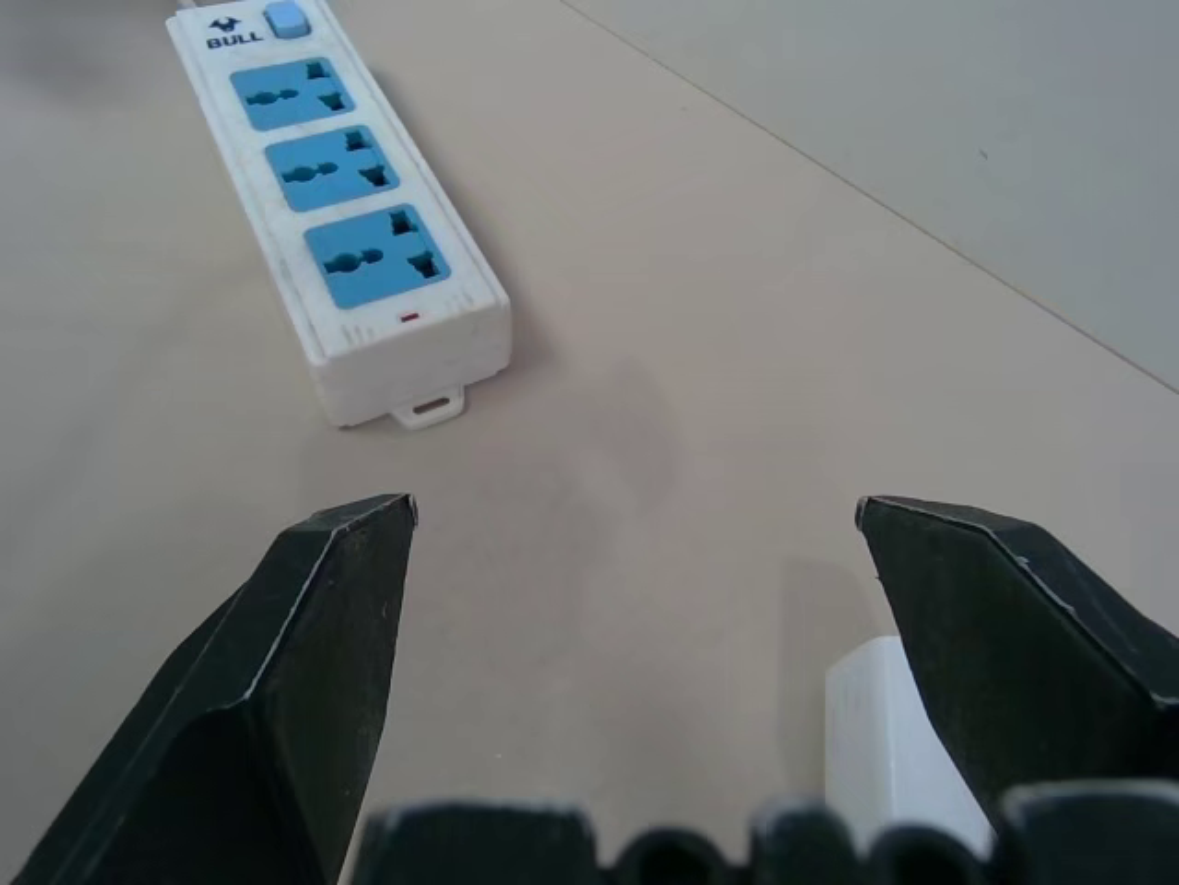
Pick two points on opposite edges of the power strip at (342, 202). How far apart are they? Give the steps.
Physical span ≈ 5.6 cm
Edge pixels: (258, 237), (428, 167)
Span in pixels = sqrt((428 - 258)^2 + (237 - 167)^2) = 184 px
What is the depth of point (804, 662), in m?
0.179
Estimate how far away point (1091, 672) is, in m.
0.062
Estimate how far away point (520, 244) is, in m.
0.249
